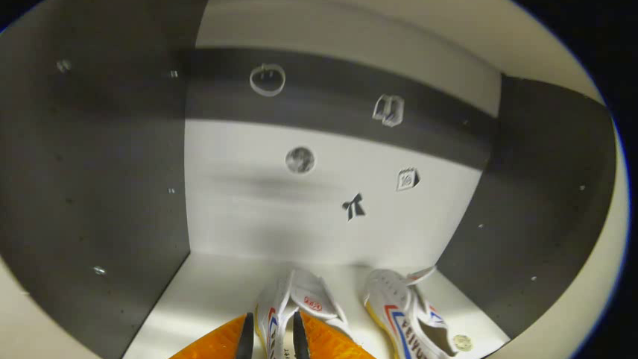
Input: At what distance from the camera does the spot at pixel (368, 66) appear? Measure in inches. Just the number.
Output: 11.0
Input: What's the distance to the spot at pixel (257, 212) from the camera position? Measure in inches. Just the number.
Output: 13.7
Input: How far is it from the spot at pixel (364, 157) over to the spot at pixel (133, 229)? Measure in inches. Just the number.
Output: 11.9
Input: What's the z-distance of the spot at pixel (424, 345) from the camera? Measure in inches. Just the number.
Output: 6.0
Input: distance from camera to the spot at pixel (133, 229)? Measure in inches. Just the number.
Output: 6.8
